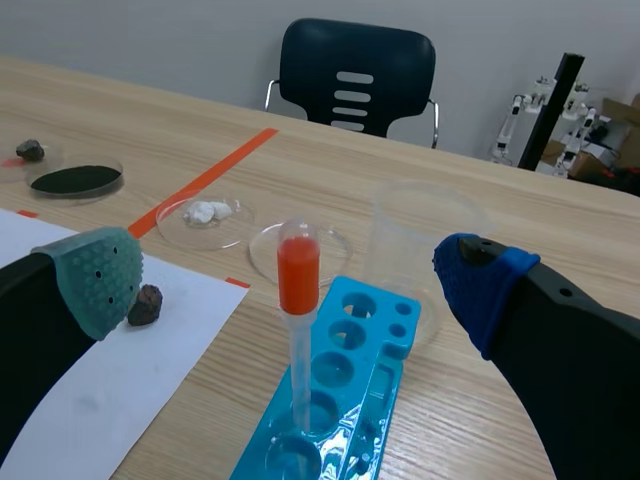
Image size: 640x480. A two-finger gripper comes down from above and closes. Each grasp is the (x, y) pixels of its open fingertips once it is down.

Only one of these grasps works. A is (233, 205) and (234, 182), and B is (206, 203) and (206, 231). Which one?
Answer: B

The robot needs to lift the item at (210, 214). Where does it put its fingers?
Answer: [[189, 237], [210, 197]]

